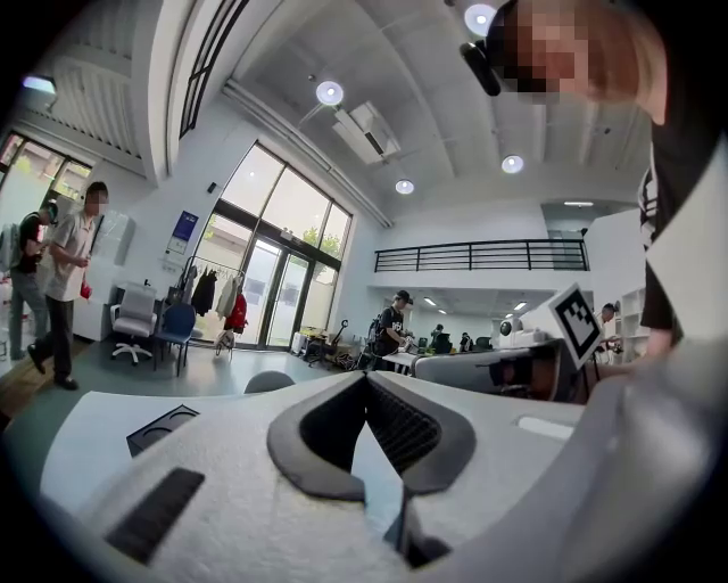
Of the spot at pixel (271, 354) and the spot at pixel (327, 257), which one is farther from the camera?
Answer:
spot at pixel (327, 257)
nearer the camera? the spot at pixel (238, 363) or the spot at pixel (386, 198)
Answer:
spot at pixel (238, 363)
Answer this for the image: the spot at pixel (231, 361) closer to the camera than the spot at pixel (504, 315)? (Y/N)
Answer:
Y
How far back from the lens is the spot at pixel (476, 182)? (in cm)
Answer:
439
How far off is the spot at pixel (231, 361) from the spot at pixel (504, 315)? (in cm)
Answer:
880
Please determine how far apart the spot at pixel (476, 182) and the spot at pixel (386, 198) are. (in cm)
Answer:
318
